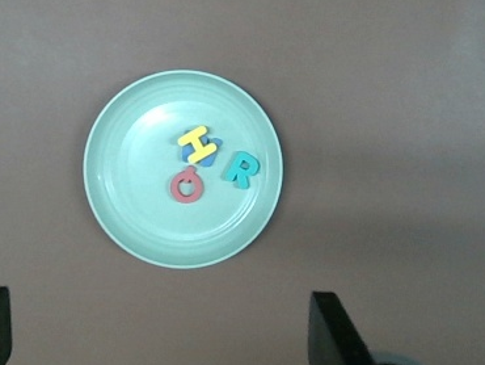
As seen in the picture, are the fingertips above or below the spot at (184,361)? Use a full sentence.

In the picture, the fingertips are above the spot at (184,361).

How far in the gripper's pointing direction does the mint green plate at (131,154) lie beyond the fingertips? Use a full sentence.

Moving straight along its axis, the tool tip reaches the level of the mint green plate at (131,154) after 14.4 inches.

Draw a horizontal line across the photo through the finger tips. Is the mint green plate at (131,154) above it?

Yes.

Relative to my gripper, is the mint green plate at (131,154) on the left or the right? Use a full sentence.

Horizontally, the mint green plate at (131,154) is offset from the gripper to the left.

